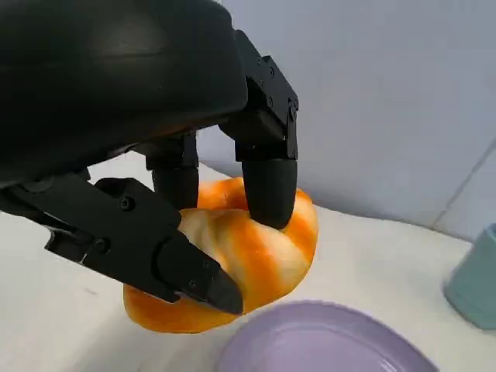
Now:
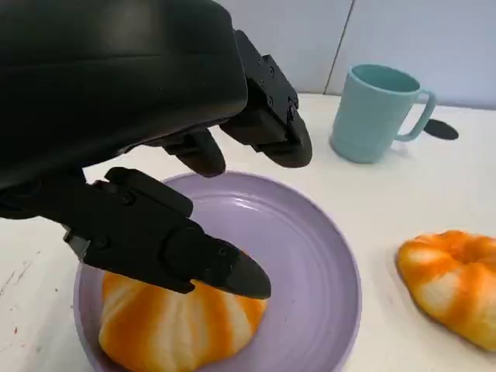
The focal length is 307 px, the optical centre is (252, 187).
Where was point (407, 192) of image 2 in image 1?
out of view
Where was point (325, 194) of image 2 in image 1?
[444, 360]
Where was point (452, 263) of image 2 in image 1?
out of view
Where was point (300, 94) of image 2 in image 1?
[406, 225]
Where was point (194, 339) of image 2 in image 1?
out of view
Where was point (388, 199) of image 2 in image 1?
out of view
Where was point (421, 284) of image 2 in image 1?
out of view
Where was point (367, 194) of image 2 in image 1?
out of view
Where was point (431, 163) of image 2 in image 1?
out of view
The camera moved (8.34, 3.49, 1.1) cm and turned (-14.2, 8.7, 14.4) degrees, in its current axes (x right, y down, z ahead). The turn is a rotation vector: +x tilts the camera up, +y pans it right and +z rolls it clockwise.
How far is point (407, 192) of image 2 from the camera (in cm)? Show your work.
In image 1: out of view, so can't triangulate
Depth by eye ≈ 35.1 cm
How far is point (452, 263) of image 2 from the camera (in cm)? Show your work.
In image 1: out of view, so can't triangulate
Depth by eye ≈ 23.4 cm
